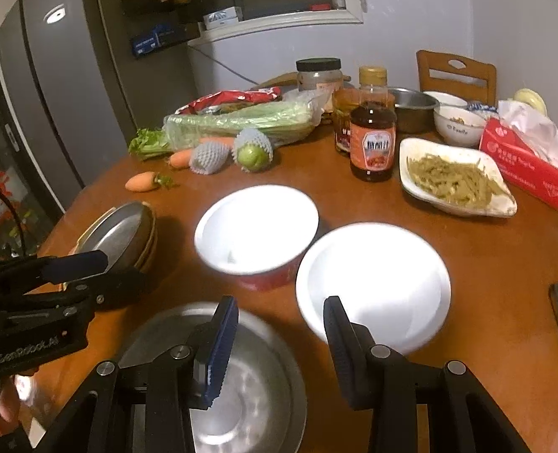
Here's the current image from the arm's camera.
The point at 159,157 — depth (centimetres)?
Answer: 52.1 centimetres
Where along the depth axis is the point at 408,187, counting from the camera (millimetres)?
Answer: 258 millimetres
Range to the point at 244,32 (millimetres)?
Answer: 1048 millimetres
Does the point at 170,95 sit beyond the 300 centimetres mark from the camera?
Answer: nope
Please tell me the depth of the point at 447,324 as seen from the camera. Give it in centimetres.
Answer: 17.4 centimetres
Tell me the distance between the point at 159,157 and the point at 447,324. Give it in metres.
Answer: 0.587 metres
